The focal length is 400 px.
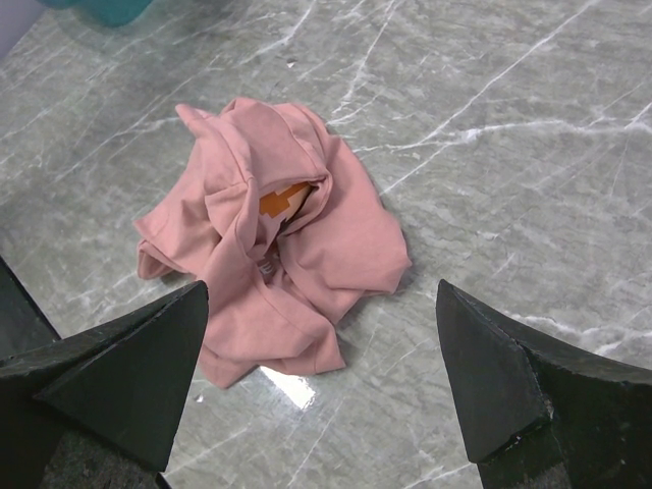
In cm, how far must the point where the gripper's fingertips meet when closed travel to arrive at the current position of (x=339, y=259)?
19.0

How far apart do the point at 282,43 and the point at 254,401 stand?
412mm

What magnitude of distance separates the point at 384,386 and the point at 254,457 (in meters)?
0.13

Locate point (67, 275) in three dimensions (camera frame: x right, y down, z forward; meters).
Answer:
(-0.319, 0.040, 0.476)

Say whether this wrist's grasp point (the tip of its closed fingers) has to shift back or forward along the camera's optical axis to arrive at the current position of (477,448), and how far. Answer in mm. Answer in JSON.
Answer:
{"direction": "back", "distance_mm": 44}

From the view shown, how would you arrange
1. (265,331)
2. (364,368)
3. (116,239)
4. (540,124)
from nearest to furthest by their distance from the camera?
(265,331)
(364,368)
(540,124)
(116,239)

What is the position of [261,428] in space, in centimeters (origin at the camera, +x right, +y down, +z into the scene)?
(-6.4, 16.6, 35.5)

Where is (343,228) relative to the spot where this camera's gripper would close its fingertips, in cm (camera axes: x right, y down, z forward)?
(1.4, -3.1, 20.3)

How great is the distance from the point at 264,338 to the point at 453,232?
0.621 ft

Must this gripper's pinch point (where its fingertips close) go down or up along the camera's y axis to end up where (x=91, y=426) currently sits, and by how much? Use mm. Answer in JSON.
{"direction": "down", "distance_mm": 18}

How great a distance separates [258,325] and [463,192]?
0.22m

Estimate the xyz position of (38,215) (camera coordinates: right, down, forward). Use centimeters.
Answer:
(-39.0, -3.6, 52.3)

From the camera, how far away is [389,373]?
0.34m

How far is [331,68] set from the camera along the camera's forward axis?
45.8 cm

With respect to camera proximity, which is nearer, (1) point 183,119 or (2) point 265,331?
(2) point 265,331

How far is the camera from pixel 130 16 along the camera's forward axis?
600mm

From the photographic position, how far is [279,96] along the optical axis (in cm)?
46.7

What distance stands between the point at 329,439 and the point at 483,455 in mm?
263

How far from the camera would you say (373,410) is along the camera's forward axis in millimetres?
333

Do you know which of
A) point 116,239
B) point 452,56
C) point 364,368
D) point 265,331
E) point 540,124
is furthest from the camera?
point 116,239

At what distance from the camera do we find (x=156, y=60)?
0.55 metres

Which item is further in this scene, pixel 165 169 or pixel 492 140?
pixel 165 169

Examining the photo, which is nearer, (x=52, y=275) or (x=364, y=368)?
(x=364, y=368)

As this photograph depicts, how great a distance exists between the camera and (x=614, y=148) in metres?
0.34

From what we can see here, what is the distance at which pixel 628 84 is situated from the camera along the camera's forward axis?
1.174 ft

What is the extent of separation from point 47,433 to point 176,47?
59.1 cm

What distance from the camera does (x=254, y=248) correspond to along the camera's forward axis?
33.5 centimetres
